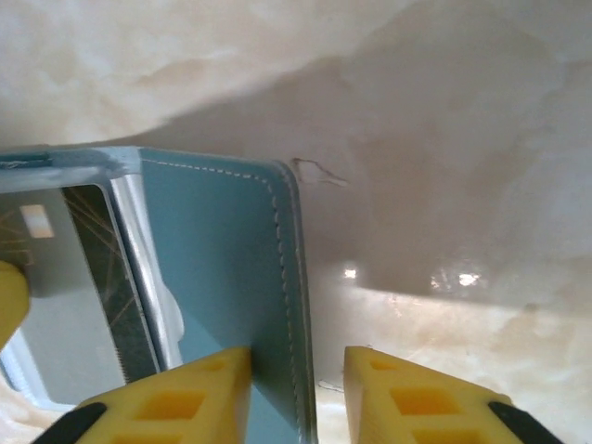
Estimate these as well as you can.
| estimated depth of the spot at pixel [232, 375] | 7.4 cm |
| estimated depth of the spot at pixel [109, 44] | 10.3 cm |
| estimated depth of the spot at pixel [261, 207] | 8.5 cm |
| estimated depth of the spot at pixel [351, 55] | 9.2 cm |
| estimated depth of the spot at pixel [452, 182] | 9.7 cm |
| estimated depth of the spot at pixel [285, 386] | 9.5 cm |
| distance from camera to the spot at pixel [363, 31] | 8.9 cm |
